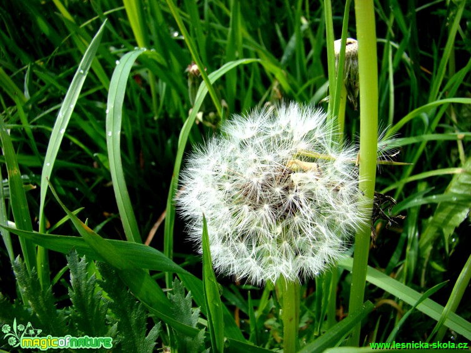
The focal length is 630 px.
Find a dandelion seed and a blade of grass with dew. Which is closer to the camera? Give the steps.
Dandelion seed: at (273, 195), depth ≈ 16.1 cm
Blade of grass with dew: at (56, 143), depth ≈ 18.9 cm
Compare the depths: 16.1 < 18.9
Closer: dandelion seed
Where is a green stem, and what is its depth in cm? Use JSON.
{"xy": [289, 313], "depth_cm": 16.4}
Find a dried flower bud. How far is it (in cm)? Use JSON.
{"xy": [349, 68], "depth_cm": 17.4}
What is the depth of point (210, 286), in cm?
14.9
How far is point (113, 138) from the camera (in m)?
0.189
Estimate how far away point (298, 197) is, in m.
0.159
